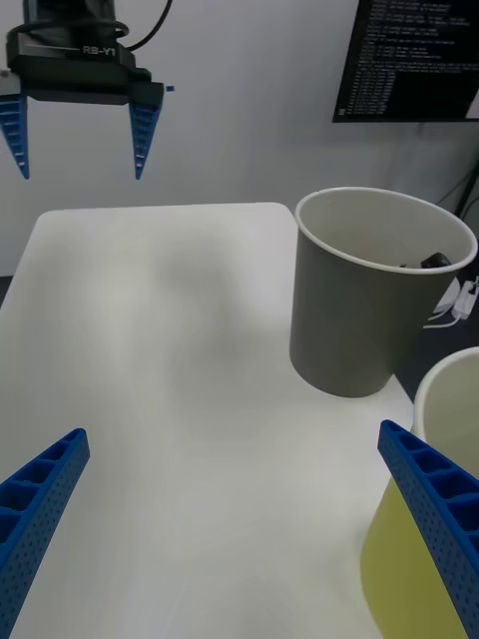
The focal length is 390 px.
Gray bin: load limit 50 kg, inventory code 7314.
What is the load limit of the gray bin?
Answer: The gray bin's load limit is 50 kg.
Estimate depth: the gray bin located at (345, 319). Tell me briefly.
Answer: It's about 17.8 inches away.
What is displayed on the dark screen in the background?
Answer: Lines of light text
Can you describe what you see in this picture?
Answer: A white table holds a gray bin and a yellow bin on its right side, with blue gripper fingers in the foreground, another blue-fingered gripper at the upper left, and a dark screen on the far side.
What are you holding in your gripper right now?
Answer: My gripper is open and isn't holding anything.
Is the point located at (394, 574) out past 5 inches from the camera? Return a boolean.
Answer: true
